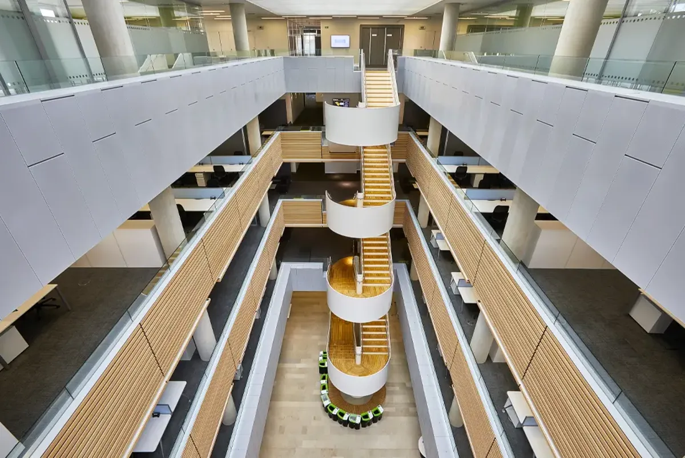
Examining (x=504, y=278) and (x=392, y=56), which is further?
(x=392, y=56)

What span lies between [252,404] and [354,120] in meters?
8.20

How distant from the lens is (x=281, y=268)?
46.0 feet

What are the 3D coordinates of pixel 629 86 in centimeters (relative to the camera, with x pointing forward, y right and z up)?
(402, 342, 169)

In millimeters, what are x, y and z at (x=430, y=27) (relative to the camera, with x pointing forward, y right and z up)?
(21750, 5641, 12953)

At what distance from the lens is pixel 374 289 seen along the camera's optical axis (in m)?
10.8

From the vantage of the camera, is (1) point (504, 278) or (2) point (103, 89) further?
(1) point (504, 278)

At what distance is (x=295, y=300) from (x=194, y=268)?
31.5 ft

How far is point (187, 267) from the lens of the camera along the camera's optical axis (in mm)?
6027

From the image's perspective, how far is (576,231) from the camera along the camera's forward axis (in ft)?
13.8

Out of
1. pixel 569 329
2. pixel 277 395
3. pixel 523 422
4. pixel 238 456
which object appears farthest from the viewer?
pixel 277 395

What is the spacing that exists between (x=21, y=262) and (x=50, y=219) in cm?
49

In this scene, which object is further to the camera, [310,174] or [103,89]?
[310,174]

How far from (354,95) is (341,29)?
4.70 metres

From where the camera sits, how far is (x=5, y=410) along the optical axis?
4.11 metres

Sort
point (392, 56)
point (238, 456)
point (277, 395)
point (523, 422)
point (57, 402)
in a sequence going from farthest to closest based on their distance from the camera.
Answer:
point (392, 56) > point (277, 395) > point (238, 456) > point (523, 422) > point (57, 402)

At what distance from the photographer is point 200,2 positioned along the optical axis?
1457cm

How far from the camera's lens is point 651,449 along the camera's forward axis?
333cm

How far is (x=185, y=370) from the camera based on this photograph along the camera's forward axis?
290 inches

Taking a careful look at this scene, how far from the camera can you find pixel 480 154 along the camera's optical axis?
23.5 ft

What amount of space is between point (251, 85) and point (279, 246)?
7.68m

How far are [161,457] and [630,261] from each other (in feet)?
23.9

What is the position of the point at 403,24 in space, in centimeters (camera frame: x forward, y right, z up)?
(2189, 398, 1322)
